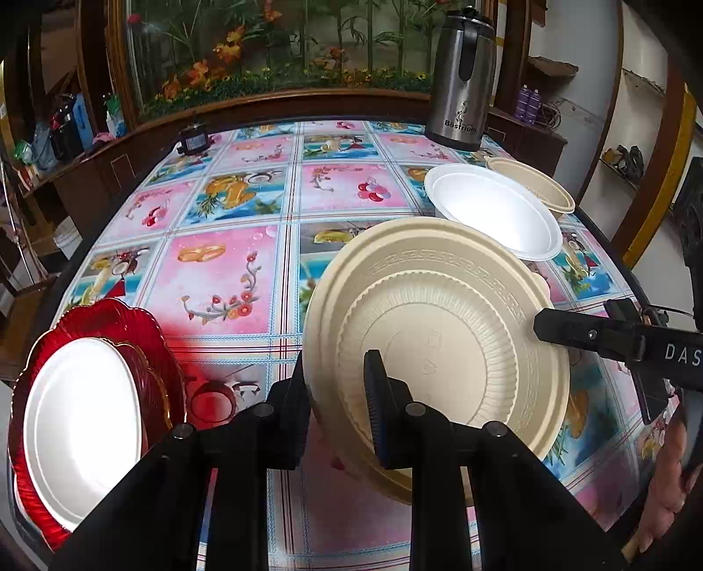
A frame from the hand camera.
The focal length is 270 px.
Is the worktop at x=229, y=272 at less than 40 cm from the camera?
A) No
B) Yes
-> B)
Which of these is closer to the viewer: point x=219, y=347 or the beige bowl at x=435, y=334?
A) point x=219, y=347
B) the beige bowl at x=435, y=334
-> B)
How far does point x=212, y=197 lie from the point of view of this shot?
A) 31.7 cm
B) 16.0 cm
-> A)
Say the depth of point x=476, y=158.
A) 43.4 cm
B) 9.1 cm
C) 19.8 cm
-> A)
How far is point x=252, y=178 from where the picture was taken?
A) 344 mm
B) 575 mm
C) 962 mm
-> A)
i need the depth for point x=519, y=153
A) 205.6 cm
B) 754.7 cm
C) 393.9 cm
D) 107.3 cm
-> D)
